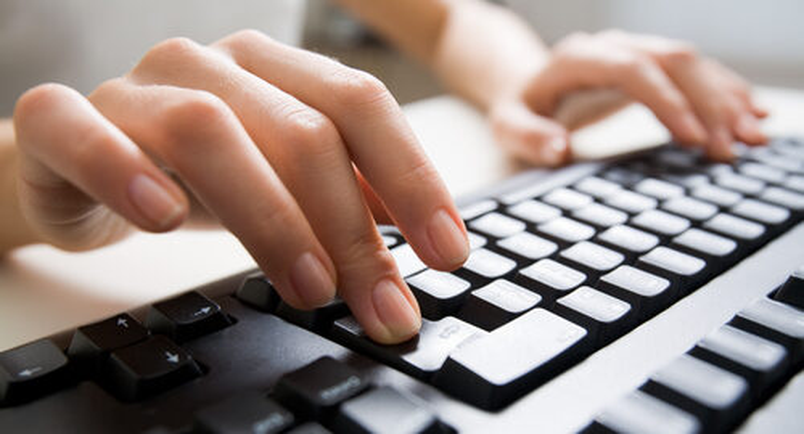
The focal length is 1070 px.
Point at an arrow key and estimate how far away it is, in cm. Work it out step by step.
Position in the image: (148, 368)
Edge pixels: (106, 376), (193, 360)
Apparent span = √((193 - 106)² + (376 - 360)²) = 88 px
Actual span ≈ 1.7 cm
Depth = focal length · actual span / apparent span = 1070 · 1.7 / 88 = 20.7 cm
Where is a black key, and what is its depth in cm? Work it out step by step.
Position in the image: (507, 372)
Edge pixels: (441, 388), (584, 330)
Apparent span = √((584 - 441)² + (388 - 330)²) = 154 px
Actual span ≈ 3.0 cm
Depth = focal length · actual span / apparent span = 1070 · 3.0 / 154 = 20.8 cm
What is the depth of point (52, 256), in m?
0.290
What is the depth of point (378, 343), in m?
0.218
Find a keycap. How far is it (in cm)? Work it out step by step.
Position in the image: (412, 349)
Edge pixels: (335, 339), (484, 333)
Apparent span = √((484 - 335)² + (339 - 333)²) = 149 px
Actual span ≈ 3.1 cm
Depth = focal length · actual span / apparent span = 1070 · 3.1 / 149 = 22.3 cm
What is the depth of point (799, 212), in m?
0.297
